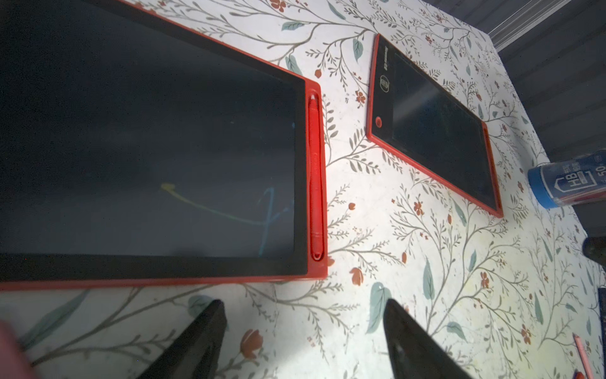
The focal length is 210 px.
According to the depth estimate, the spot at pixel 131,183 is one hundred two millimetres from the camera.
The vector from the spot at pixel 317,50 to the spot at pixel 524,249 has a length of three hundred forty-five millimetres.
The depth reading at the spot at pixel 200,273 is one hundred four millimetres.
